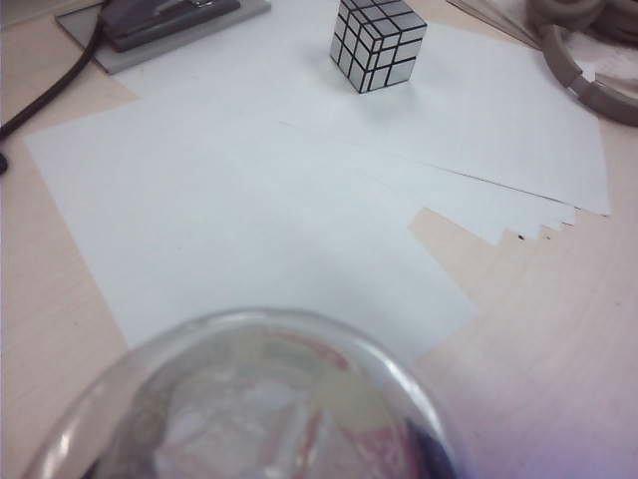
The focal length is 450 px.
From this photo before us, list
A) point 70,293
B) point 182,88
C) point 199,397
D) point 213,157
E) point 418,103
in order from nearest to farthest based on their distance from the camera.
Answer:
point 199,397 → point 70,293 → point 213,157 → point 182,88 → point 418,103

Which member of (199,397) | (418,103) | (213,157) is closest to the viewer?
(199,397)

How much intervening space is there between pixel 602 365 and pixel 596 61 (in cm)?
36.3

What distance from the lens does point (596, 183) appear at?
411mm

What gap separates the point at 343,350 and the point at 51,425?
0.556 ft

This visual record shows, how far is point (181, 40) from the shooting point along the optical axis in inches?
16.66

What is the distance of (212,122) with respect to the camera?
1.245 ft

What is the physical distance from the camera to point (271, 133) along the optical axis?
0.38m

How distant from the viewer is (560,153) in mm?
424

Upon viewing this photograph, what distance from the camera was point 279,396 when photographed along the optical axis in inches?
10.56

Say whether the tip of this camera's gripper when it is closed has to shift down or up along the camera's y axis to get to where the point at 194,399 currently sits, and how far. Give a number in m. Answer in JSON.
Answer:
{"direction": "down", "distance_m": 0.053}

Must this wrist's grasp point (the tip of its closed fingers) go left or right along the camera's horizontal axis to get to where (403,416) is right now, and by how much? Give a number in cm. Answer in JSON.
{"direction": "right", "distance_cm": 5.5}

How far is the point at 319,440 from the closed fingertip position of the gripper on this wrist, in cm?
17.9

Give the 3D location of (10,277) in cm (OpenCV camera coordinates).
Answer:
(-20.0, 2.4, 28.6)

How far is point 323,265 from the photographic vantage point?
32.5 cm

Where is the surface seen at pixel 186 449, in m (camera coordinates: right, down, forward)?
(-0.075, 0.112, 0.244)

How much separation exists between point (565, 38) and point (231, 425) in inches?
20.98

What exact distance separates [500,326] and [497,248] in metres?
0.07

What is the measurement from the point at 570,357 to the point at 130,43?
436 millimetres

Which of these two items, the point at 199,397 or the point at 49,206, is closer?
the point at 199,397

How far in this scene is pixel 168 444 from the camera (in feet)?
0.81

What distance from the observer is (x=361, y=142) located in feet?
1.29

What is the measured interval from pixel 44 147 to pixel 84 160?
32 millimetres

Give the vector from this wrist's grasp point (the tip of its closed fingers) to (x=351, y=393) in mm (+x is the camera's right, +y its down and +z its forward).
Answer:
(24, 55, 181)

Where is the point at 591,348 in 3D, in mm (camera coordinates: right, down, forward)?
(187, 77, 323)

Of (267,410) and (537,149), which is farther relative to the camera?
(537,149)

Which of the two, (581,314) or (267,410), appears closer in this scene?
(267,410)
